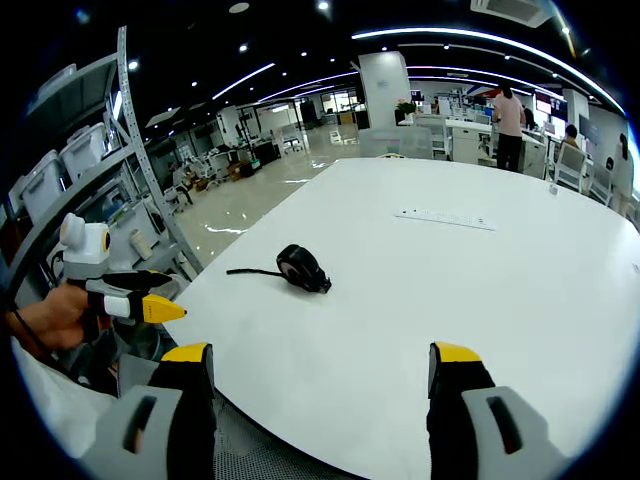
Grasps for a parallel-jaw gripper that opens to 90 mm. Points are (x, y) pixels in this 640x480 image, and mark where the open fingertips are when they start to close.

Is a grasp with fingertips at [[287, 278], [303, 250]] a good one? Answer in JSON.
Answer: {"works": true}

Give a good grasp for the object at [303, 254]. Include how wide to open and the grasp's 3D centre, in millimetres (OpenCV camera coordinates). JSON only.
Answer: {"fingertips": [[281, 276], [321, 254]], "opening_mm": 89, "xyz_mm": [-43, 36, 400]}

